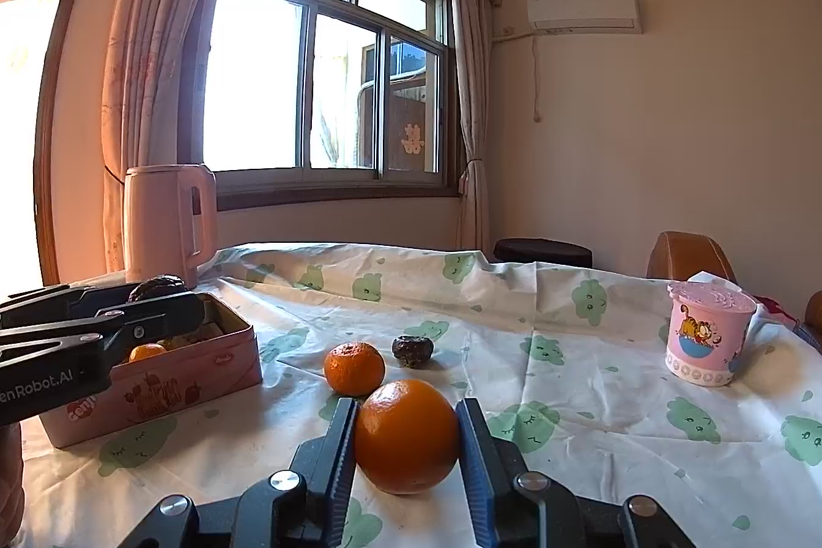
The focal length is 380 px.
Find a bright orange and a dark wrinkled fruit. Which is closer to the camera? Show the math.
Bright orange: pixel (408, 438), depth ~ 10.1 cm
Dark wrinkled fruit: pixel (415, 352), depth ~ 32.5 cm
Comparison: 10.1 < 32.5
Answer: bright orange
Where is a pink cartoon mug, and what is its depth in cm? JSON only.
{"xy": [710, 318], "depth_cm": 25.9}
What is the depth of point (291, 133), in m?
1.53
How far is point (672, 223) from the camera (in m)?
1.86
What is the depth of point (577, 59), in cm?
192.9
